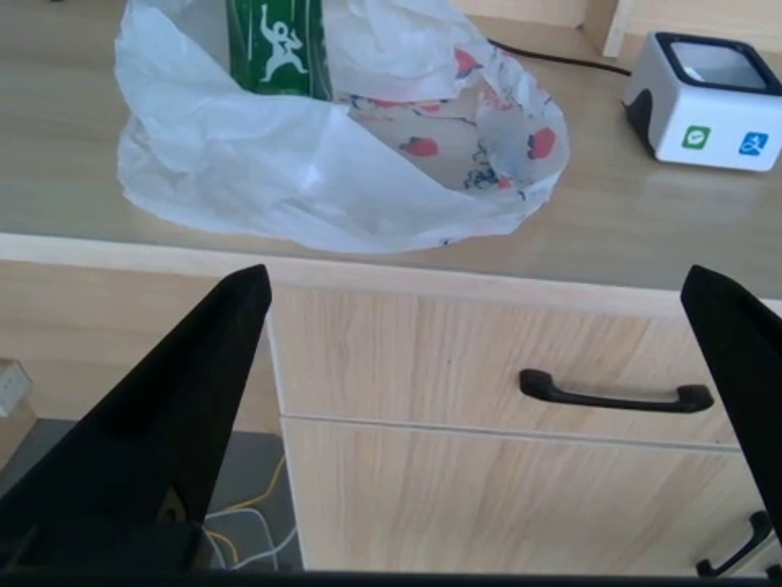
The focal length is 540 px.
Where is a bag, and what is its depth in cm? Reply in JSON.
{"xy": [468, 123], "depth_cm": 41.9}
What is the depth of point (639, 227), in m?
0.340
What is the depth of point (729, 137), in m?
0.393
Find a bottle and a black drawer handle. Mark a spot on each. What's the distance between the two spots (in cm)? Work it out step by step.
Bottle: at (276, 31), depth ≈ 32.0 cm
Black drawer handle: at (693, 401), depth ≈ 34.5 cm
Gap in the image plane ≈ 34.5 cm
Depth gap = 34.5 - 32.0 = 2.5 cm
Straight-line distance = sqrt(gap in the image plane^2 + depth gap^2) = sqrt(34.5^2 + 2.5^2) = 34.6 cm
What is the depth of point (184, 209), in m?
0.279
